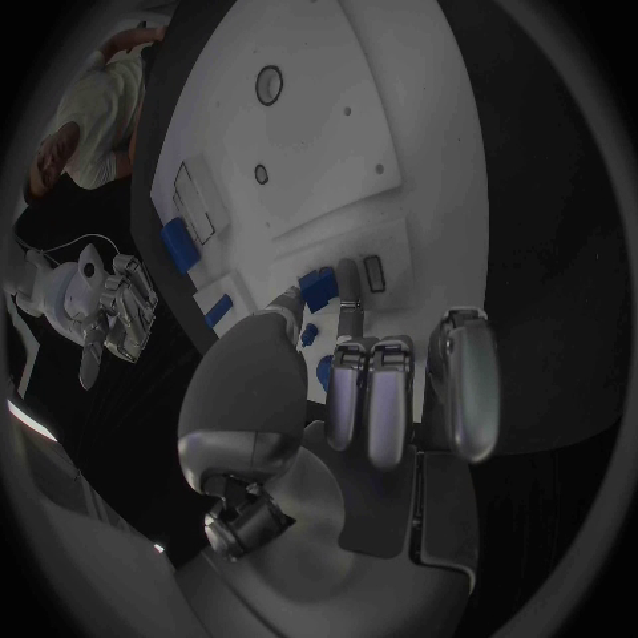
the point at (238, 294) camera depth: 20 centimeters
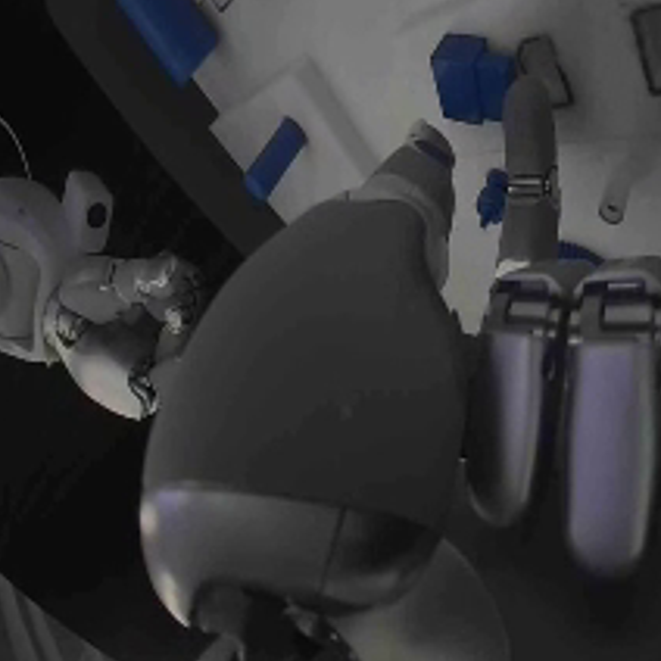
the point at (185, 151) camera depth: 46 centimeters
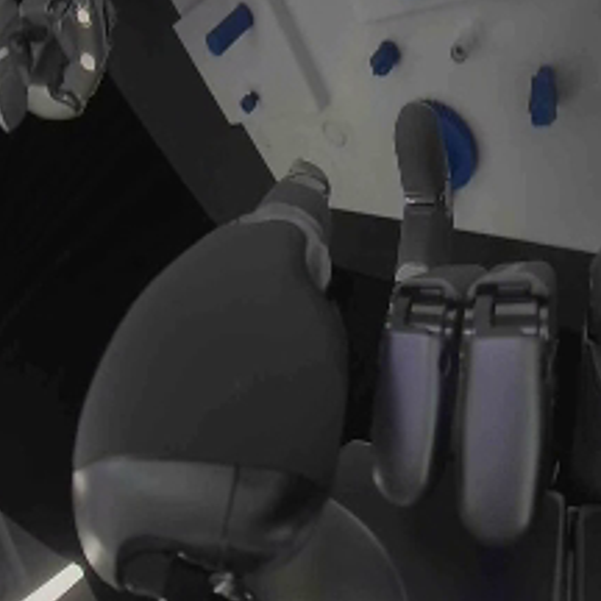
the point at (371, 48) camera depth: 22 centimeters
